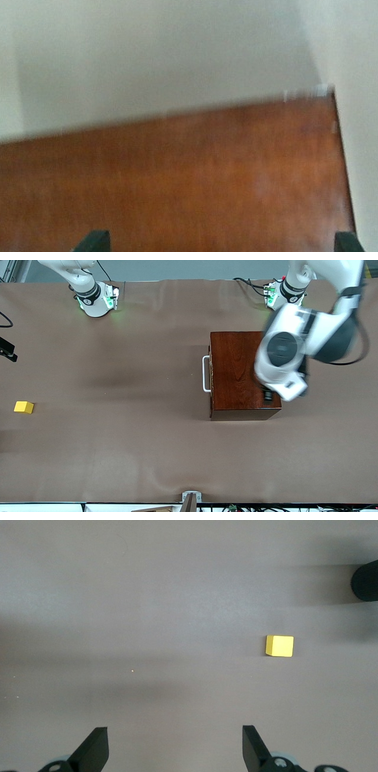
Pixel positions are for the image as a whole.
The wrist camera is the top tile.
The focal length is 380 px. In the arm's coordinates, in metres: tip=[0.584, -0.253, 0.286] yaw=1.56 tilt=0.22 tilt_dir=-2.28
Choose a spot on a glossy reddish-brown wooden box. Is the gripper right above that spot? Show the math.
Glossy reddish-brown wooden box: pixel (175, 191)
Where the gripper would land: (251, 209)
Gap right in the image ≈ -0.051 m
Gap up in the image ≈ 0.010 m
Image right, in the arm's axes = (cos(yaw), sin(yaw)) = (cos(1.56), sin(1.56)) = (0.011, 1.000)
Image up, in the arm's axes = (-sin(yaw), cos(yaw)) = (-1.000, 0.011)
Move = gap right × image right + gap up × image up = -0.051 × (0.011, 1.000) + 0.010 × (-1.000, 0.011) = (-0.011, -0.051) m
New position = tip + move = (0.584, -0.253) + (-0.011, -0.051) = (0.573, -0.304) m
Distance to move = √((-0.011)² + (-0.051)²) = 0.052 m
Lined up (within 0.02 m)? 0.052 ≥ 0.02, so no
